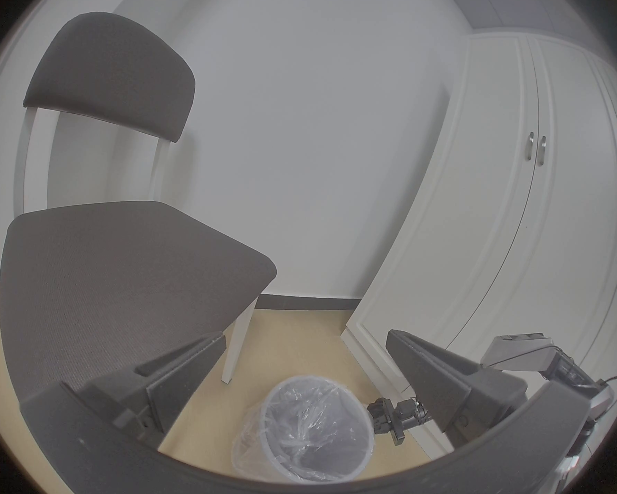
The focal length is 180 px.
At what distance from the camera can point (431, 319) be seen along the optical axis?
0.51 meters

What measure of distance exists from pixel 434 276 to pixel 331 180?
1.742 feet

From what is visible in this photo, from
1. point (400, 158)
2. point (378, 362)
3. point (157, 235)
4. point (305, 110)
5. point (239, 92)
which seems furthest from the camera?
point (400, 158)

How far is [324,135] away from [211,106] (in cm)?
40.1

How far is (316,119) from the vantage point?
56.7 centimetres

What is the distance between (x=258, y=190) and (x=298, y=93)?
37.5 cm

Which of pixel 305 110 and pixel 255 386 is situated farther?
pixel 305 110

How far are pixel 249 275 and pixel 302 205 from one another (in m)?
0.49

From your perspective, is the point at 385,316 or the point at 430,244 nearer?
the point at 430,244

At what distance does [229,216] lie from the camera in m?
0.60

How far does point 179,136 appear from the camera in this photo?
345 mm

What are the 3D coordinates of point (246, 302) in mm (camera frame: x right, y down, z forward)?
(-79, 71, 218)

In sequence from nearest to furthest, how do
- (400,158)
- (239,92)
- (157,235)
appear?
(157,235) < (239,92) < (400,158)

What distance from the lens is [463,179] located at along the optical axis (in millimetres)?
493

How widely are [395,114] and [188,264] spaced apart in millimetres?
977

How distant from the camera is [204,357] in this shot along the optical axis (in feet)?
0.23

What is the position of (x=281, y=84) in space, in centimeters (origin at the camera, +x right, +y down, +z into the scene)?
(-8.6, -54.0, 46.4)

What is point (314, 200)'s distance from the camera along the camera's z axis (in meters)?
0.71

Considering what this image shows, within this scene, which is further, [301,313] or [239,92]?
[301,313]

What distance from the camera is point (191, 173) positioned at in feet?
1.58

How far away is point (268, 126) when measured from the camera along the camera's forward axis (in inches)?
20.45

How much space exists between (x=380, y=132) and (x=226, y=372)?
1.07 meters

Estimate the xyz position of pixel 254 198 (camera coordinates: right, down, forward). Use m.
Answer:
(-0.191, -0.173, 0.611)
